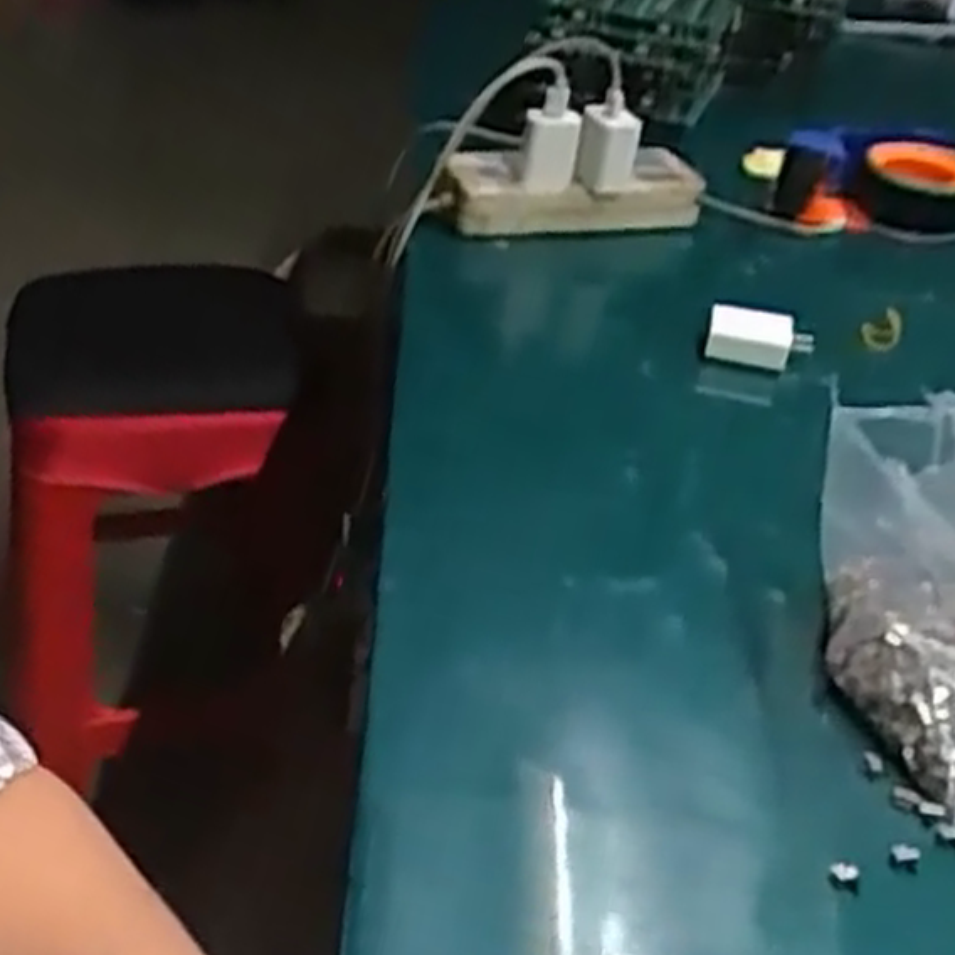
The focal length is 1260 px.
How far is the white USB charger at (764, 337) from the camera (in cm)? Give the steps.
Edge pixels: (705, 329), (814, 349)
True size ≈ 6.8 cm
Size in pixels = √((814 - 705)² + (349 - 329)²) = 111 px
Depth = focal length · true size / size in pixels = 1260 · 6.8 / 111 = 77.2 cm
